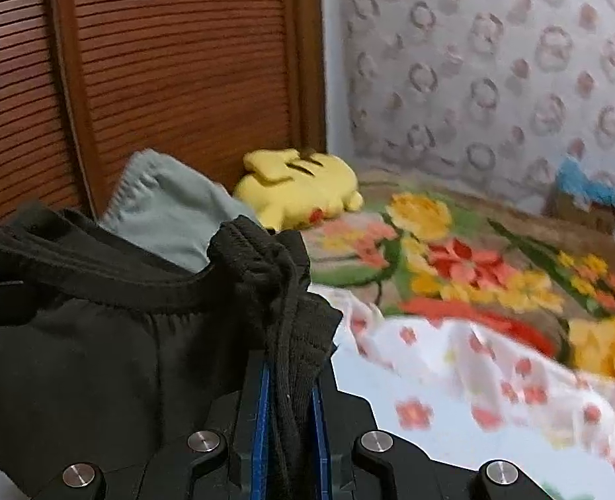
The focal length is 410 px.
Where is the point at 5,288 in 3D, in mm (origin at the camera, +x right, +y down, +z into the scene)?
(-129, 15, 146)

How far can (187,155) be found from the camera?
0.955m

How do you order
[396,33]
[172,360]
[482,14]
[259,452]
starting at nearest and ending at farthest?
[259,452], [172,360], [482,14], [396,33]

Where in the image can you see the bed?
(490,403)

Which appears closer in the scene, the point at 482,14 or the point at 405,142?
the point at 482,14

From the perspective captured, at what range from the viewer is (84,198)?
2.523 feet

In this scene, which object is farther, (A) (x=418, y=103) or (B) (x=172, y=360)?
(A) (x=418, y=103)

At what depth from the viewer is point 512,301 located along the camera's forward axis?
849mm

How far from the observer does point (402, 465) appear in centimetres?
6.9

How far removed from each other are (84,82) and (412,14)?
5.069 ft

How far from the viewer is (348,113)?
2.142 m

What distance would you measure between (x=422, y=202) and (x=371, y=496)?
1228 mm

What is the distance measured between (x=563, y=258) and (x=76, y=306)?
1.125 m

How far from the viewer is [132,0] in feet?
2.317

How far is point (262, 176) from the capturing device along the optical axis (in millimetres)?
1027

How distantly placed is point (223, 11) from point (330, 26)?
122.8 cm

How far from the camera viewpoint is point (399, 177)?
4.587 ft

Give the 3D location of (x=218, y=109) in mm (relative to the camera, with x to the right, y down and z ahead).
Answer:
(-216, -348, 991)
